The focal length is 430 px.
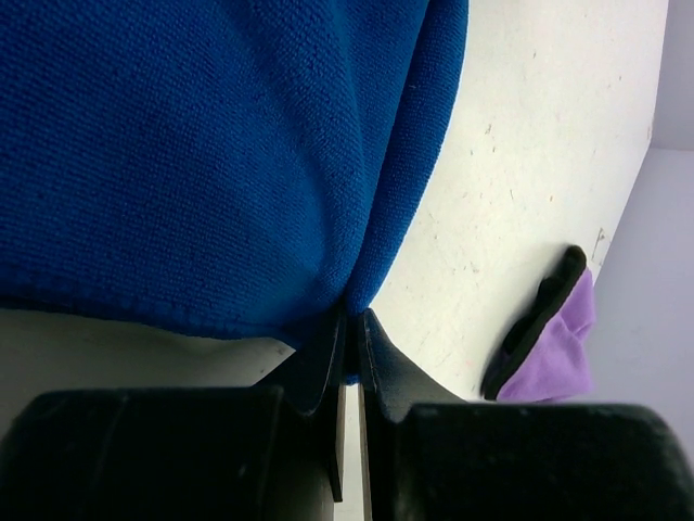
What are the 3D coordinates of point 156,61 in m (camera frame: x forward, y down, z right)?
(0.082, -0.040, -0.038)

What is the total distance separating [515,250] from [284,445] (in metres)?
0.299

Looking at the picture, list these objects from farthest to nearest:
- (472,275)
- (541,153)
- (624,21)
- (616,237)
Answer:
1. (616,237)
2. (624,21)
3. (541,153)
4. (472,275)

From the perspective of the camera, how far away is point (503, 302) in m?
0.319

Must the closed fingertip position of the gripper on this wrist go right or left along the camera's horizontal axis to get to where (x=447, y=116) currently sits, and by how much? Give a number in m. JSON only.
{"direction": "right", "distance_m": 0.035}

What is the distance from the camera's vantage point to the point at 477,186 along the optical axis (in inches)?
9.18

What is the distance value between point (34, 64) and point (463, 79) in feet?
0.557

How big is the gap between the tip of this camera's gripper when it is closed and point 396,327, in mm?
60

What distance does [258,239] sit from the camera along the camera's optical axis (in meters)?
0.109

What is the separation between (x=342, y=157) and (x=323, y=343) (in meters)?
0.052

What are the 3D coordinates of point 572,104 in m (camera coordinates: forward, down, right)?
(0.324, -0.125, 0.166)

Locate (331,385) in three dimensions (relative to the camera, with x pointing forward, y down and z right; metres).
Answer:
(0.083, 0.023, -0.005)

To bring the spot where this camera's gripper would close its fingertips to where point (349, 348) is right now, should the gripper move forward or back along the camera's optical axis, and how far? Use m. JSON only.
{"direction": "back", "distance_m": 0.045}

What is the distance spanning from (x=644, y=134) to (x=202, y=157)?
0.720 meters

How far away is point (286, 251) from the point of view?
118 millimetres

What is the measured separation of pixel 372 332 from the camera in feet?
0.383

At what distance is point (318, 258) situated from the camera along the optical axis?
131mm

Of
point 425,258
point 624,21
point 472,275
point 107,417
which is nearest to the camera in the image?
point 107,417

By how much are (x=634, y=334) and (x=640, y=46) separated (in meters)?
0.376

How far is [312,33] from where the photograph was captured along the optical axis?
101 millimetres

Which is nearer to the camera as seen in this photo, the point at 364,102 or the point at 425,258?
the point at 364,102

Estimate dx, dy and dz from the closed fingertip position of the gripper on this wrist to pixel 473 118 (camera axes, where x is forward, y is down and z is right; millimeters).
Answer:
(61, -91, 60)

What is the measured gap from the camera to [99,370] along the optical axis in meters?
0.102

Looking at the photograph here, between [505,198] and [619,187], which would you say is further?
[619,187]

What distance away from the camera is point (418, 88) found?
14.4 centimetres

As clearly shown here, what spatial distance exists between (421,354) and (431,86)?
14.0cm

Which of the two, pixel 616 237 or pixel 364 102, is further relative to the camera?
pixel 616 237
